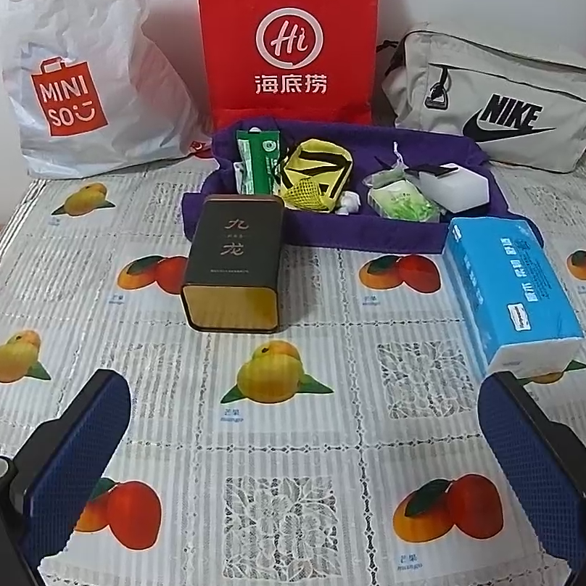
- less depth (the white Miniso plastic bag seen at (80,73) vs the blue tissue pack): the blue tissue pack
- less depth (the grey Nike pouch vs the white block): the white block
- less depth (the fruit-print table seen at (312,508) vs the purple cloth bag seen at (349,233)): the fruit-print table
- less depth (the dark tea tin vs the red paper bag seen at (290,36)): the dark tea tin
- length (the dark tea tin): 13.0 centimeters
